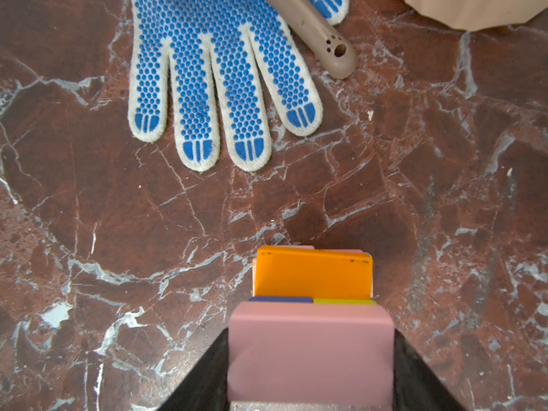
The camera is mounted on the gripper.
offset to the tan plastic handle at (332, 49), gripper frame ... Right 19 mm; up 105 mm; forward 115 mm
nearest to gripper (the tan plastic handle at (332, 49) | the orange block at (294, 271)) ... The orange block
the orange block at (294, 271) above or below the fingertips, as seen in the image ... Above
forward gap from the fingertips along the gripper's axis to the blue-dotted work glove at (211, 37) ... 128 mm
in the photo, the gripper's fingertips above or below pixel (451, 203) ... Below
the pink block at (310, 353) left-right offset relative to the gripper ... Right 2 mm
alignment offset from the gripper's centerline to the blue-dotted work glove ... Left 62 mm; up 113 mm
